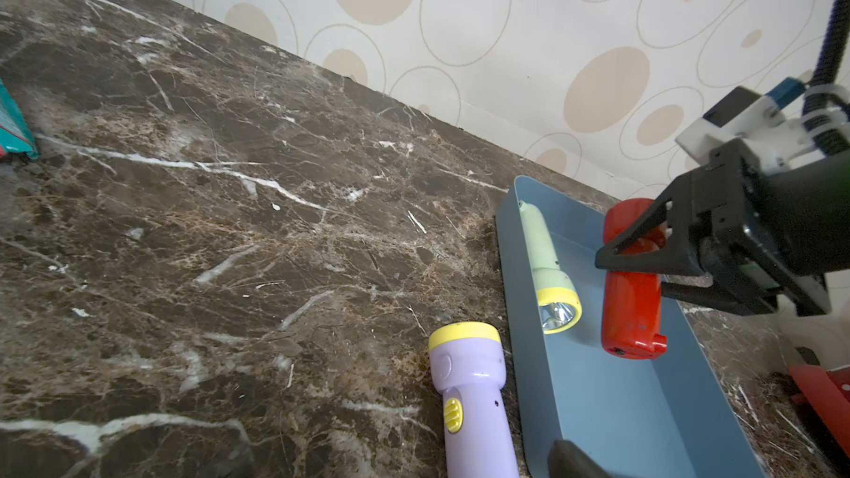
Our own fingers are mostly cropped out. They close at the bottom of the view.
Verify: TCP axis passes within 5 cm of the pale green flashlight at pixel (556, 292). (yes/no) No
Does the lilac flashlight at pixel (465, 345) appear on the right-hand side relative to the gripper? (yes/no) Yes
What advance is still needed to bring the fingertips level with the lilac flashlight at pixel (465, 345) in centimeters? 8.4 cm
